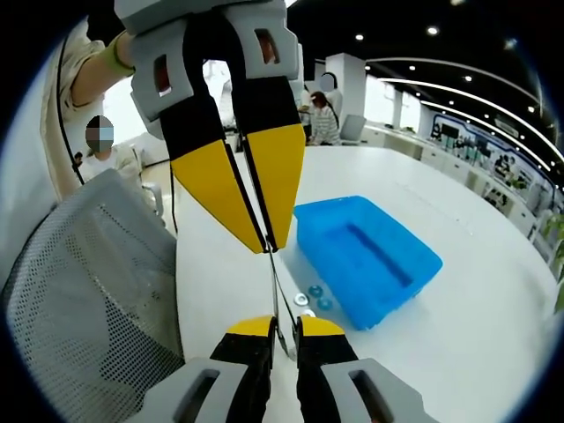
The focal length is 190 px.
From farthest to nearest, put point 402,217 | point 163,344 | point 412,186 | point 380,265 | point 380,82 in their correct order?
point 380,82 > point 412,186 > point 402,217 > point 380,265 > point 163,344

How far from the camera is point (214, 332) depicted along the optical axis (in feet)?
0.489

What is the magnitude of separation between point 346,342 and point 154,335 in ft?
0.647

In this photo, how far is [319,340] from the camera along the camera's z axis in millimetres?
70

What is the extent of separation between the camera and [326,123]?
1885 mm

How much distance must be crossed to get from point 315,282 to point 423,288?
14.9 centimetres

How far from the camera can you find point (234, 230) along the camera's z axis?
0.215 ft

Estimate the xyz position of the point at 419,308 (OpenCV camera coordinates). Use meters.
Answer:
(0.160, 0.098, 0.162)

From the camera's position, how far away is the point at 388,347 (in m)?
0.132

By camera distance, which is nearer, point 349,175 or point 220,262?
point 220,262

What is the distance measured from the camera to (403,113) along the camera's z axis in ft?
14.052

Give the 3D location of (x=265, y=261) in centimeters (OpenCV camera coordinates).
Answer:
(-2.4, 4.5, 23.1)

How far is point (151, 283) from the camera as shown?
0.586ft

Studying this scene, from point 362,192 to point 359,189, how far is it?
16mm

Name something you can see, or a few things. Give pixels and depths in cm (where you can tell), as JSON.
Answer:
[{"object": "washers", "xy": [315, 292], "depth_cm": 19.3}, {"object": "thin metal tweezers", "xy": [278, 290]}]

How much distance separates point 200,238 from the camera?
0.867ft

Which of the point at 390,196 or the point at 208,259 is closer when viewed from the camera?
the point at 208,259

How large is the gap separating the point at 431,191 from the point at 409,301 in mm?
482
